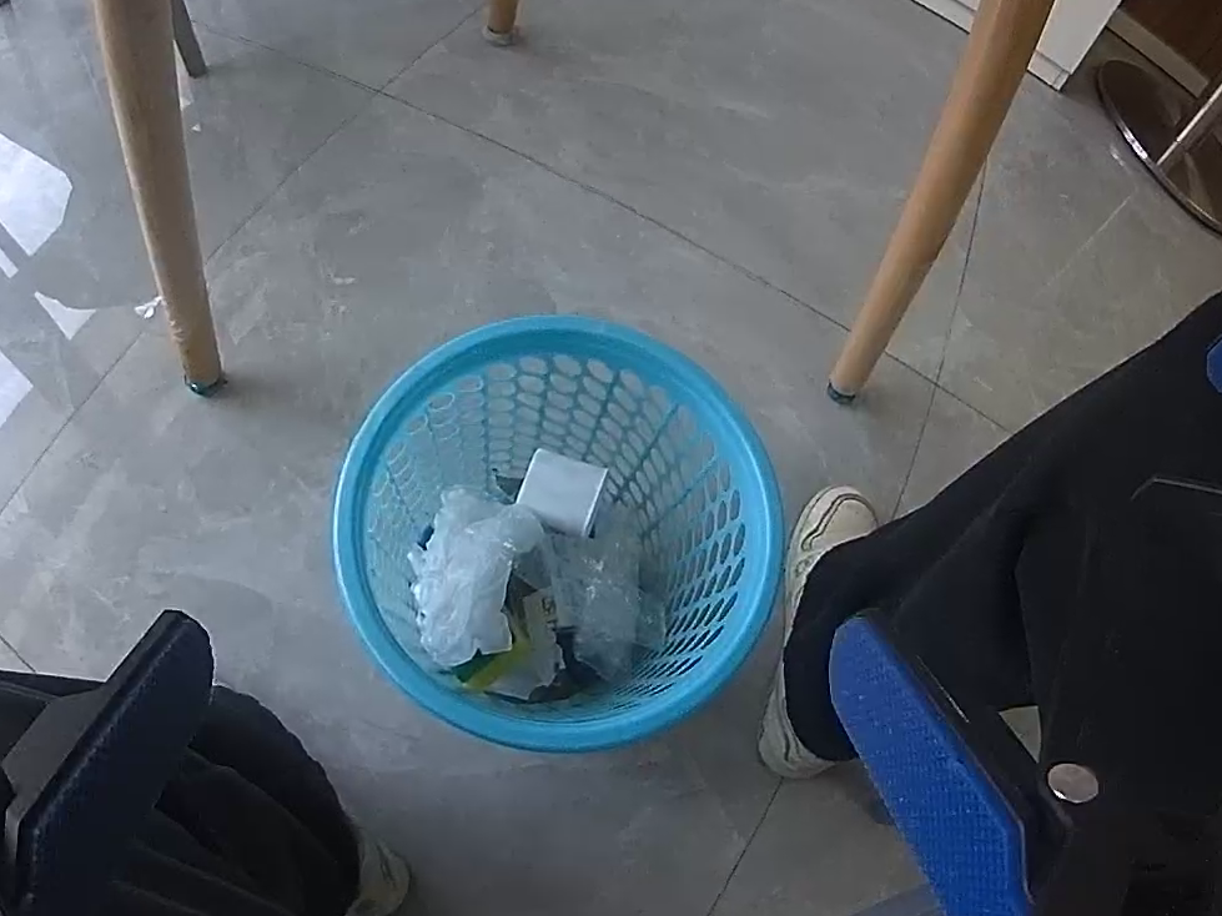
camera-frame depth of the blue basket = 46.3 cm
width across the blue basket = 26.6 cm
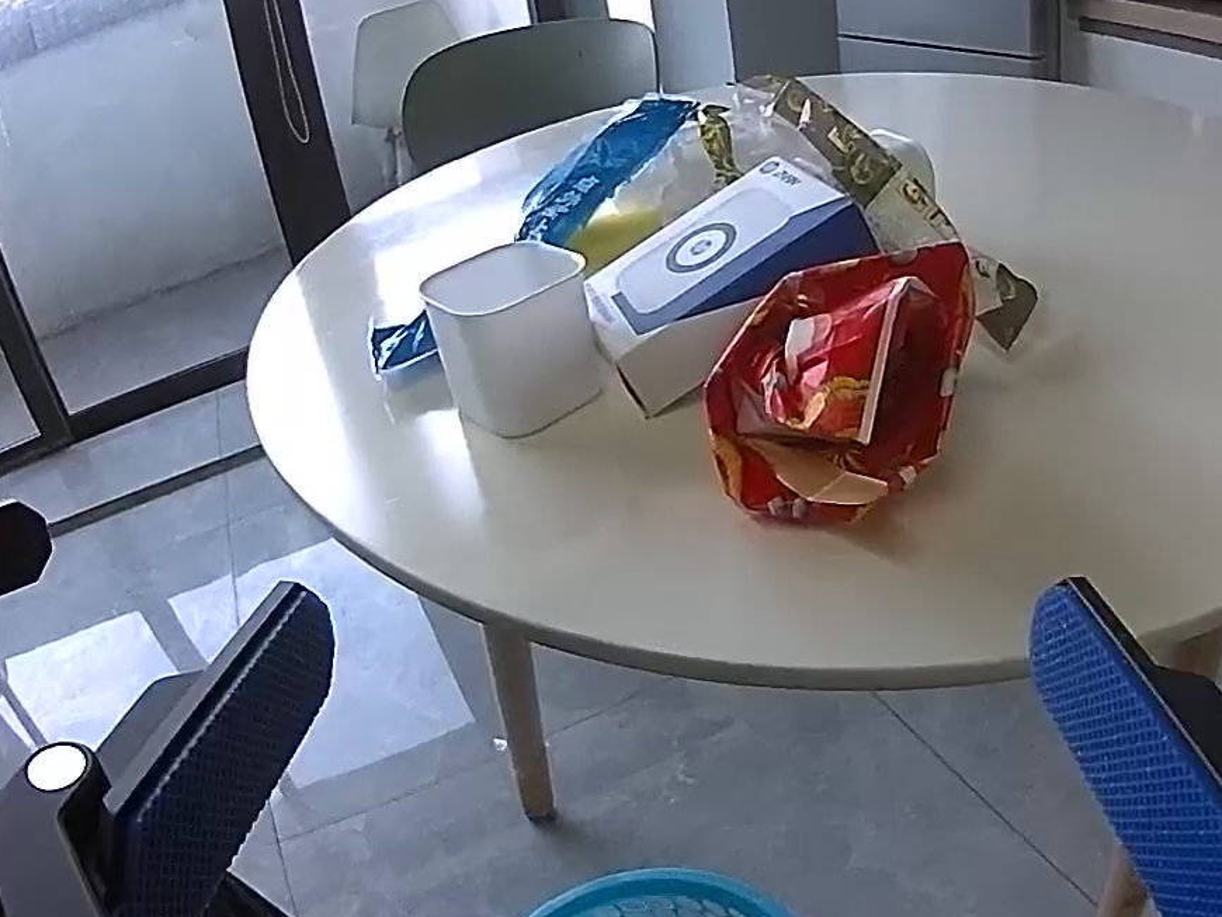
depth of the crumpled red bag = 24.7 cm
